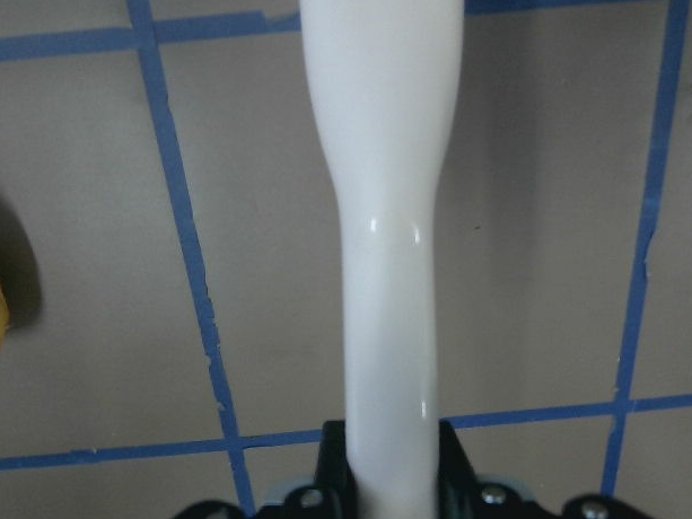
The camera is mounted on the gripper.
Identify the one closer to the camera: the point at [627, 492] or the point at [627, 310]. the point at [627, 310]
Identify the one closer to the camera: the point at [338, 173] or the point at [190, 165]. the point at [338, 173]
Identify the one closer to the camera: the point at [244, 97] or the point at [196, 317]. the point at [244, 97]
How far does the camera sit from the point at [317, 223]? 276 millimeters
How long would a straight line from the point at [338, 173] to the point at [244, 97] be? 137 millimeters
